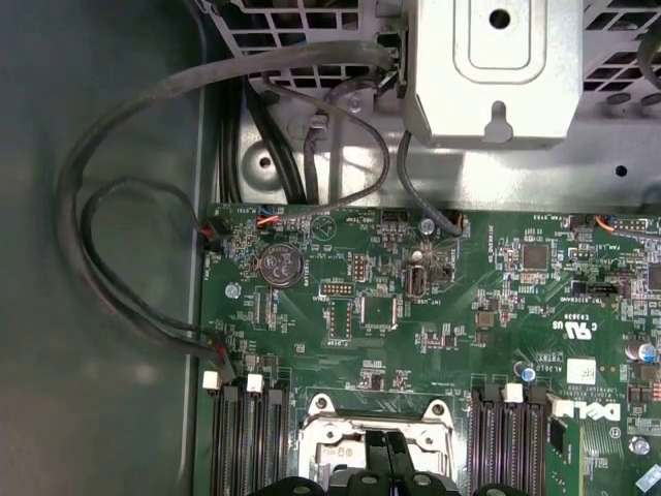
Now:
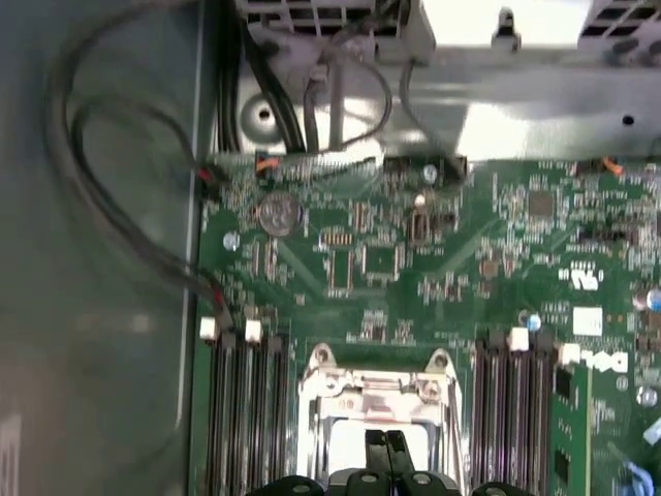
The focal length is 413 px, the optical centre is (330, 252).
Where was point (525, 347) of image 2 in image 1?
[519, 400]
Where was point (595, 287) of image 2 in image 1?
[588, 337]
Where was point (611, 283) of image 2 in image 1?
[605, 333]
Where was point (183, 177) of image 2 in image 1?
[185, 230]
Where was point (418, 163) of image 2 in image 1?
[416, 218]
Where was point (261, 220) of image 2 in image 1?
[262, 271]
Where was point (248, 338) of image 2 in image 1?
[249, 390]
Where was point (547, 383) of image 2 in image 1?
[542, 434]
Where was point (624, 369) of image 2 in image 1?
[617, 418]
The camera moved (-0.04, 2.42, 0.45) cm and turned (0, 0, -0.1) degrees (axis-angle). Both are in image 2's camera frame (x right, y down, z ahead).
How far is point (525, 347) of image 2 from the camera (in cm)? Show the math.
Same point in image 1: (519, 400)
Lens distortion: small
Corrected for the turn = (519, 400) rotated by (0, 0, 0.1) degrees = (519, 400)
Parallax in y = 400 - 347 = 53 px
Pixels from centre = 400 - 252 = 148 px
Depth = (focal length * move down - pixels from centre * move ahead) / parallax = (413 * 2.42 - 148 * 0.45) / 53 = (999.46 - 66.6) / 53 = 932.86 / 53 = 17.6 cm
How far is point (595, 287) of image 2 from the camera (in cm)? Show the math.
Same point in image 1: (588, 337)
Lens distortion: small
Corrected for the turn = (588, 337) rotated by (0, 0, 0.1) degrees = (588, 337)
Parallax in y = 337 - 287 = 50 px
Pixels from centre = 337 - 252 = 85 px
Depth = (focal length * move down - pixels from centre * move ahead) / parallax = (413 * 2.42 - 85 * 0.45) / 50 = (999.46 - 38.25) / 50 = 961.21 / 50 = 19.2 cm
